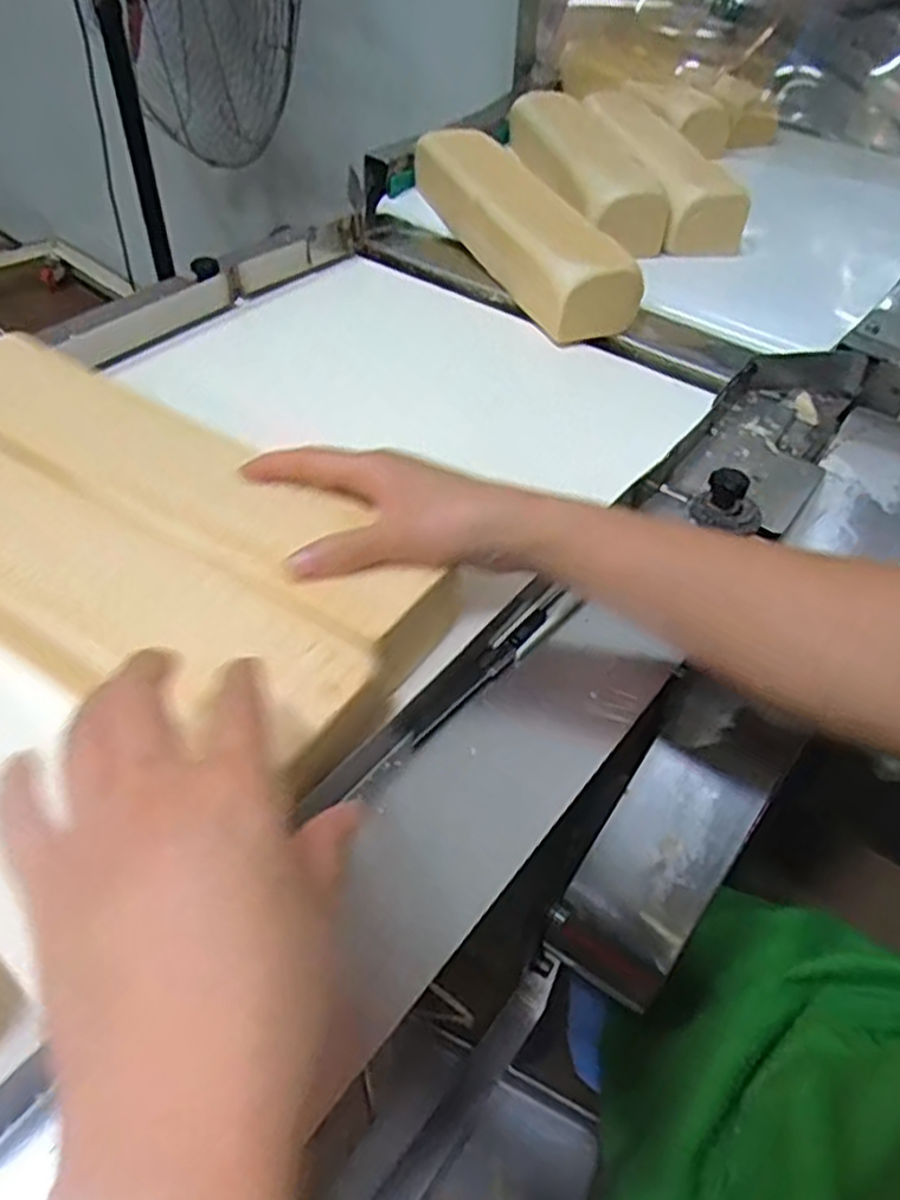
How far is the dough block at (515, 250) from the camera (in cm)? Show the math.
Endpoints: (425, 133), (624, 331)
Physical span ≈ 25.8 cm
Span in pixels = √((624 - 425)² + (331 - 133)²) = 281 px
Focal length ≈ 810 px
Depth = focal length × physical span / span in pixels = 810 × 25.8 / 281 = 74.4 cm
